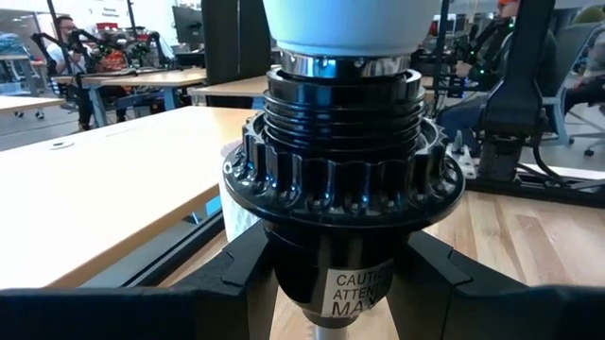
How far into the scene is the surface at x=263, y=307, counting from the camera? In cm, please.
roughly 7.2 cm
Do you think the surface at x=324, y=206 or the surface at x=20, y=61 is closer to the camera?
the surface at x=324, y=206
Find the distance between the surface at x=38, y=241 and the camera. In cm, please.
roughly 43.3 cm
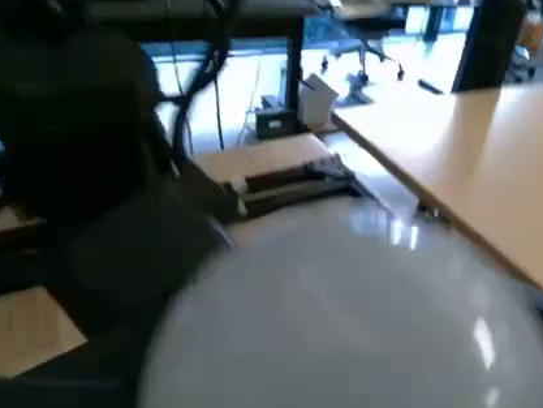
How far into the scene is the surface at x=242, y=14, counting from the camera? In cm, please.
roughly 77.3 cm
Do you think the surface at x=413, y=104 or the surface at x=133, y=67 is closer to the camera?
the surface at x=133, y=67
Find the distance between the surface at x=249, y=213 and the camera. In cm, please.
roughly 59.1 cm
